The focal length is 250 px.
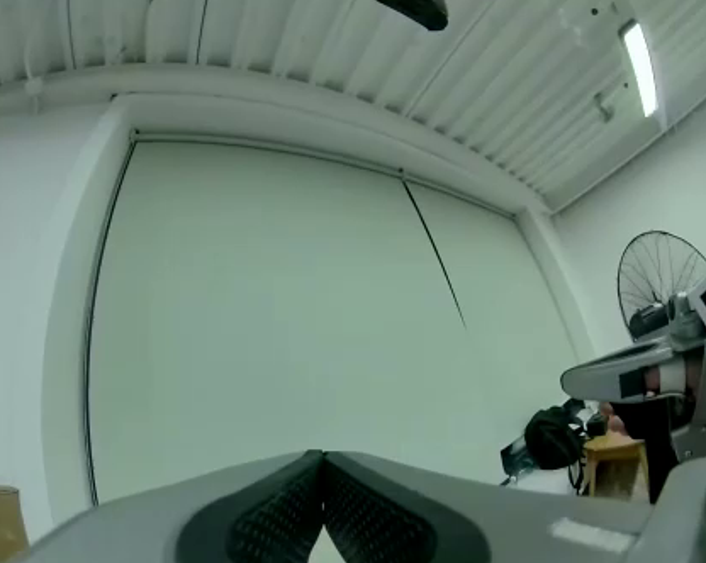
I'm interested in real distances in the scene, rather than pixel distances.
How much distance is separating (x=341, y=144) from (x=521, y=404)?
6.549 feet

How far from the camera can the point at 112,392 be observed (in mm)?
519

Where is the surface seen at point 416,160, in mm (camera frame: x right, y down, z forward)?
(478, -904, 1868)

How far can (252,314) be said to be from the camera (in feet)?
2.836

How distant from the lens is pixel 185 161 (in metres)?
1.081

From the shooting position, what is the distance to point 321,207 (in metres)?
1.318

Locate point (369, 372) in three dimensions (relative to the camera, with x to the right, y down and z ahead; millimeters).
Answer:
(70, 358, 974)

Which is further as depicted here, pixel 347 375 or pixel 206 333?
pixel 347 375

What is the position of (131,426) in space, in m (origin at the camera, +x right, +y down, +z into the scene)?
(-0.645, 0.405, 0.500)

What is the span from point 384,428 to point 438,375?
40.2 centimetres

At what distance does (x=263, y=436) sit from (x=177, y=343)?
41.9 centimetres

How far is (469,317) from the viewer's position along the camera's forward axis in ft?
4.819

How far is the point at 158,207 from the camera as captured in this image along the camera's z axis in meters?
0.896

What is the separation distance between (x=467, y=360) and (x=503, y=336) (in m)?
0.483

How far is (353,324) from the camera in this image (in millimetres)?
1051

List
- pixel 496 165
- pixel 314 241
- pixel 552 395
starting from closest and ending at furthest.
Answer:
pixel 314 241 < pixel 552 395 < pixel 496 165

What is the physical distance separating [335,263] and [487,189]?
198.5cm

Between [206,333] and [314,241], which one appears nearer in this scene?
[206,333]

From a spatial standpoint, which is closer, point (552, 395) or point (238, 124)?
point (238, 124)

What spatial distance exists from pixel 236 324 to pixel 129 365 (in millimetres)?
382

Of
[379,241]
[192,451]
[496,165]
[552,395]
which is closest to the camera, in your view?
[192,451]

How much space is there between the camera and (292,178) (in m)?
1.341

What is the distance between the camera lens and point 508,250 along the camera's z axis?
7.490 feet
